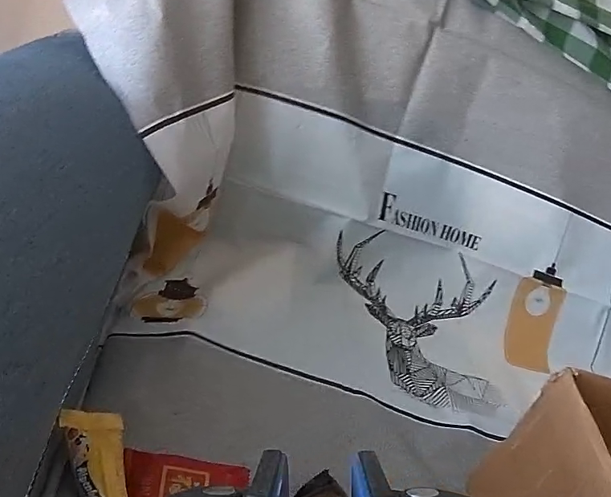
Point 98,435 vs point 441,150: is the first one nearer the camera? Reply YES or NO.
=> YES
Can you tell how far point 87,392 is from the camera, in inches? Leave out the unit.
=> 15.1
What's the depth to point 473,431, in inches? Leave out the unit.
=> 19.4
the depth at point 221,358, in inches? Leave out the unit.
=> 17.7
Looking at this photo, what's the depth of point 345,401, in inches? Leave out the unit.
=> 18.2
